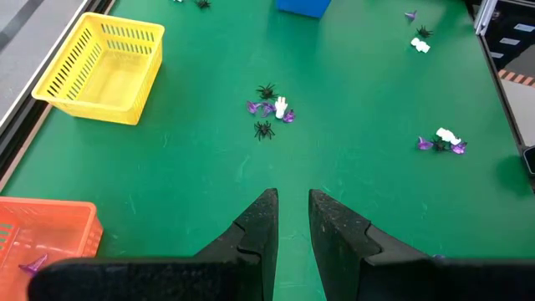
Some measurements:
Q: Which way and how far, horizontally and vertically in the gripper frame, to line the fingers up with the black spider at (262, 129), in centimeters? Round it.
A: Left by 2 cm, down by 5 cm
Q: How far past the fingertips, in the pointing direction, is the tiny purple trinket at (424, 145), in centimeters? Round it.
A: 30 cm
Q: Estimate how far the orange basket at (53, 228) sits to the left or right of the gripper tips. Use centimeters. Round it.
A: Left by 25 cm
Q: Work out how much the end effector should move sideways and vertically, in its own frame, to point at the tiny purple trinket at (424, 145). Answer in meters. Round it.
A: Right by 0.23 m, down by 0.08 m
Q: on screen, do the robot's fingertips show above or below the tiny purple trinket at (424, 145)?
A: Below
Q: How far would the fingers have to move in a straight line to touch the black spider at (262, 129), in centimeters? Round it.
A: 29 cm
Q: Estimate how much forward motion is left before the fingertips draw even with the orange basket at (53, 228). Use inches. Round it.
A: 6 in
